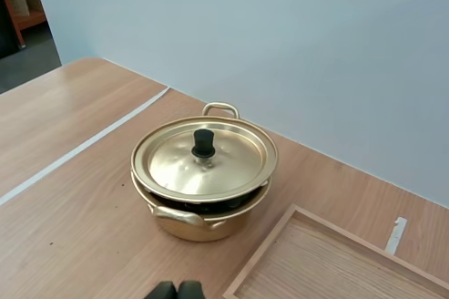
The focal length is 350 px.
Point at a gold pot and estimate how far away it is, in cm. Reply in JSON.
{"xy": [203, 170], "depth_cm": 40.1}
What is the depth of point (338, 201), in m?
0.491
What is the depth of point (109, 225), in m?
0.439
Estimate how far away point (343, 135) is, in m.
0.520
